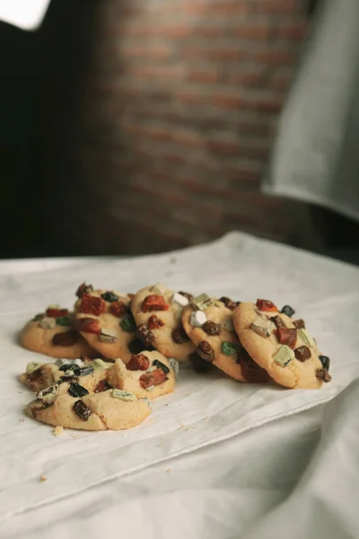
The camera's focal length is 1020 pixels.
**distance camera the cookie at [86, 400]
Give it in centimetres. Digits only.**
56.4

